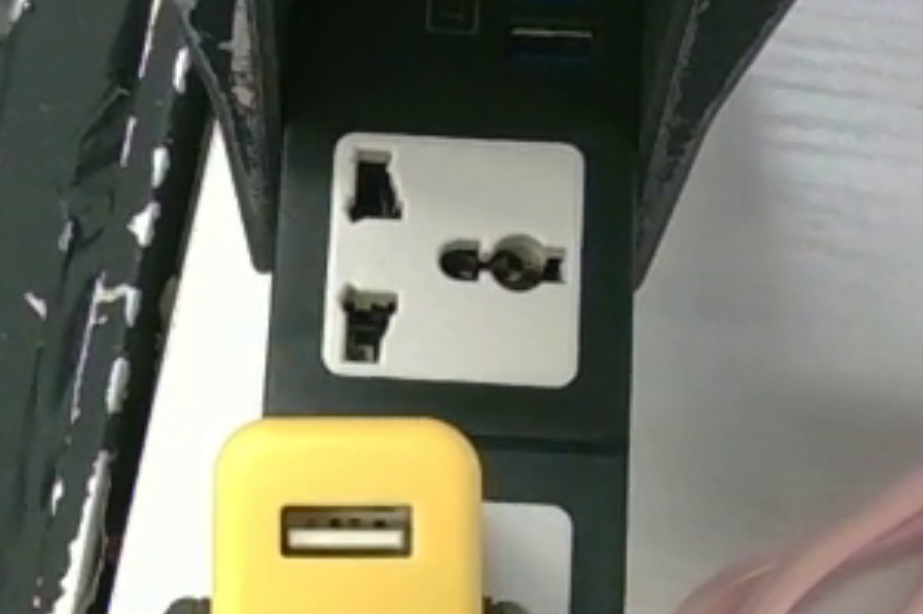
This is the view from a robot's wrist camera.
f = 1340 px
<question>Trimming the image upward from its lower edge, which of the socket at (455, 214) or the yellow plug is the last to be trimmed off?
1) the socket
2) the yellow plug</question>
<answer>1) the socket</answer>
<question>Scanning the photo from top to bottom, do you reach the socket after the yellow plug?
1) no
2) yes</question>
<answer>1) no</answer>
